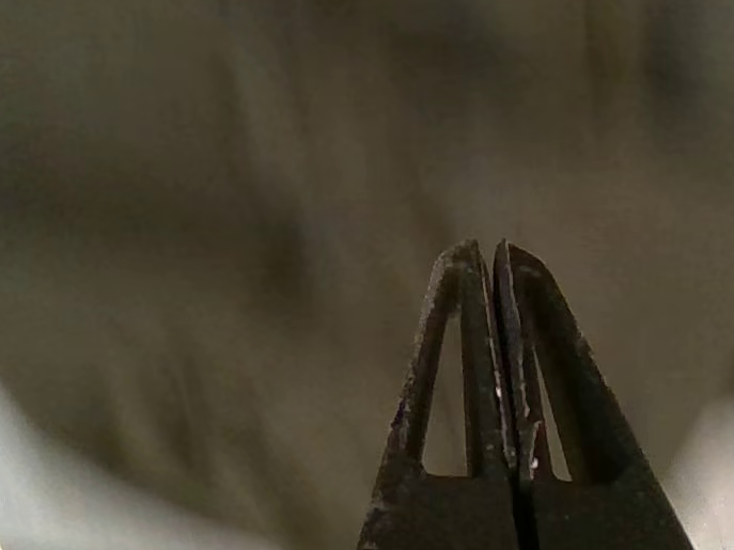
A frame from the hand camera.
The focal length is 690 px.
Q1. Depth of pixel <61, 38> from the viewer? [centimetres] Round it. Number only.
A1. 20

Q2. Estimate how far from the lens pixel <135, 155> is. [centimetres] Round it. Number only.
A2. 21

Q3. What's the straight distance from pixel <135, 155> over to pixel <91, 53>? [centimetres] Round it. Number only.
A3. 3

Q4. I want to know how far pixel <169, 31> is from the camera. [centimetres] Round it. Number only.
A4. 20

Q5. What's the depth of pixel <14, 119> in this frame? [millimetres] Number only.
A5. 207

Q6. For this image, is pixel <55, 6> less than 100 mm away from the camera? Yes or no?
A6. No.

